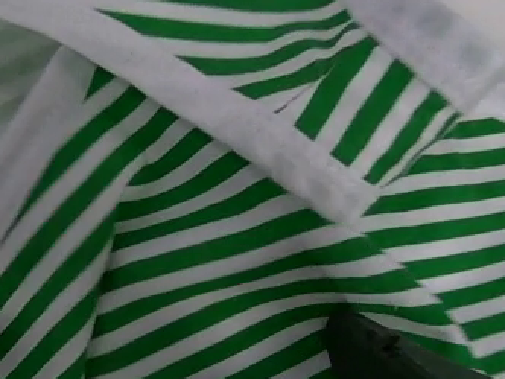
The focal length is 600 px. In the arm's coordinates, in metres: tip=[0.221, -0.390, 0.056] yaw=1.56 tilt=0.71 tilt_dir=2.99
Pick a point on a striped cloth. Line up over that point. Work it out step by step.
Striped cloth: pixel (136, 121)
Spot straight below the gripper: (159, 329)
Gap right in the image ≈ -0.007 m
Gap up in the image ≈ 0.051 m
Image right, in the arm's axes = (cos(yaw), sin(yaw)) = (cos(1.56), sin(1.56)) = (0.011, 1.000)
Image up, in the arm's axes = (-sin(yaw), cos(yaw)) = (-1.000, 0.011)
Move = gap right × image right + gap up × image up = -0.007 × (0.011, 1.000) + 0.051 × (-1.000, 0.011) = (-0.051, -0.006) m
Goal = tip + move = (0.221, -0.390) + (-0.051, -0.006) = (0.170, -0.396) m
Length of the move = √((-0.051)² + (-0.006)²) = 0.051 m
Lined up before moving (within 0.02 m)? 0.051 ≥ 0.02, so no
